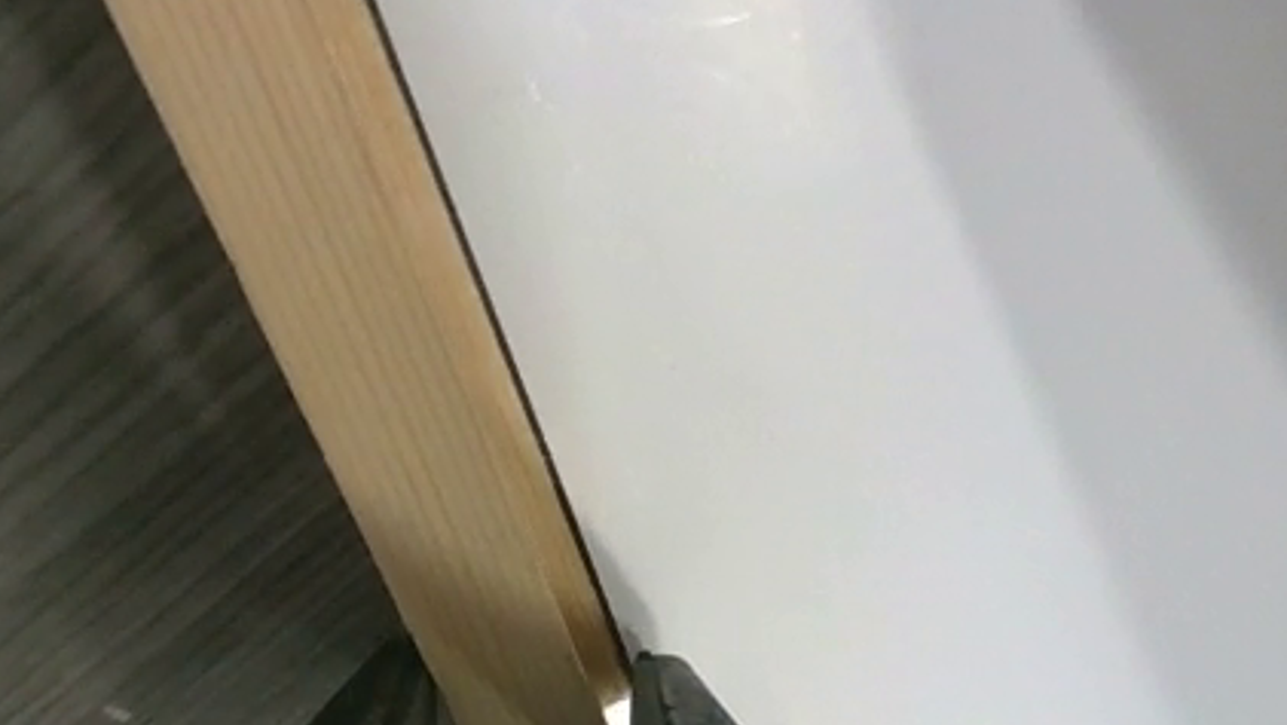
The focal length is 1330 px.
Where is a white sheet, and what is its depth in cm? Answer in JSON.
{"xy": [961, 380], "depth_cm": 15.7}
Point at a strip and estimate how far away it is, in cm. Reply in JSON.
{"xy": [316, 230], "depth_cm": 11.4}
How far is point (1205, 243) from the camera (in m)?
0.158
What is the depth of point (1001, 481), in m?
0.165
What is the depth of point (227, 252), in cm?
11.6
